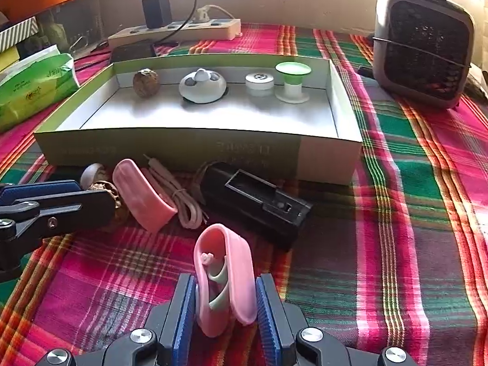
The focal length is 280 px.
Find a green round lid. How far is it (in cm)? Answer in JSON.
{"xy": [293, 71], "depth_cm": 22.0}
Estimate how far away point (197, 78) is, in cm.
24.2
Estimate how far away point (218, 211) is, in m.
0.157
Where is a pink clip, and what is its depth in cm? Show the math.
Location: (233, 266)
Opposite edges: (221, 225), (227, 324)
Size in pixels = sqrt((227 - 221)^2 + (324 - 225)^2) = 99 px
Actual size: about 4.4 cm
Depth = focal length * actual size / size in pixels = 280 * 4.4 / 99 = 12.4 cm
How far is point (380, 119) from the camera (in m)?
0.222
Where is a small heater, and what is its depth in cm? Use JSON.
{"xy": [425, 34], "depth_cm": 18.6}
